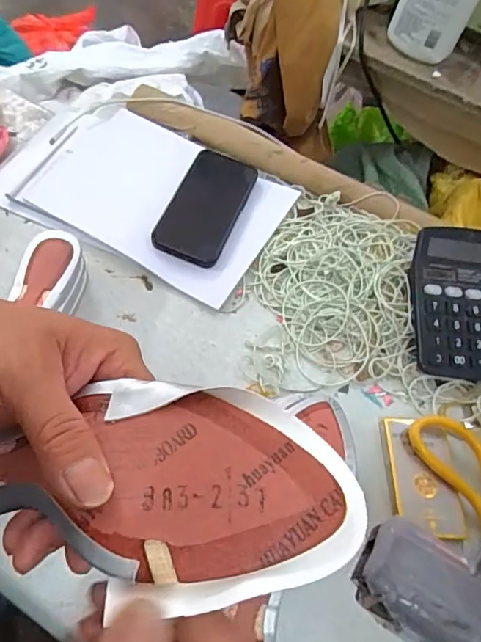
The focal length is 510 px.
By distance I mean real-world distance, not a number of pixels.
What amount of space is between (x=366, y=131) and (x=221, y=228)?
96.4 centimetres

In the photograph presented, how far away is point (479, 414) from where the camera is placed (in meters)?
0.489

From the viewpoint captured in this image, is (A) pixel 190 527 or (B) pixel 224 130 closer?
(A) pixel 190 527

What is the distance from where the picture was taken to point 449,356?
0.483 metres

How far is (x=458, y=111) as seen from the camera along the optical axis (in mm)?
880

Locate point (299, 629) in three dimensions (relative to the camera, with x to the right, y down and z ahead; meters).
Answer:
(0.043, 0.232, 0.387)

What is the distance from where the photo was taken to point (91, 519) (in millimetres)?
208

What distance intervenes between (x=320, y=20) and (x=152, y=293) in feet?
2.076

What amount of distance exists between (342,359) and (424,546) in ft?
0.846

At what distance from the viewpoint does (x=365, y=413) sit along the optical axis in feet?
1.580

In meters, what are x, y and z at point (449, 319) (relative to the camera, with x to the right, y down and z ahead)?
(0.195, -0.002, 0.493)

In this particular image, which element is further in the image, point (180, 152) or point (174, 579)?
point (180, 152)

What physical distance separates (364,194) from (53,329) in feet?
1.441

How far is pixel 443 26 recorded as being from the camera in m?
0.830

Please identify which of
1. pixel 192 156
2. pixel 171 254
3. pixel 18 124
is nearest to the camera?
pixel 171 254

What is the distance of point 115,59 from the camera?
3.020ft

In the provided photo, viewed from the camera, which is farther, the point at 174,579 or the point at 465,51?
the point at 465,51

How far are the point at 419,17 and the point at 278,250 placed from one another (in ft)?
1.820

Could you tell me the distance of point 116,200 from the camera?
561 millimetres

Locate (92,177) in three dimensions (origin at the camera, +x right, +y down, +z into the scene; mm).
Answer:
(-170, -165, 577)

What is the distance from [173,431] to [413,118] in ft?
2.967

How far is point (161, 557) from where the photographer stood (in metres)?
0.201

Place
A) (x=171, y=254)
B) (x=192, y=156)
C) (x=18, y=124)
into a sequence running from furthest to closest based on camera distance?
(x=18, y=124) → (x=192, y=156) → (x=171, y=254)
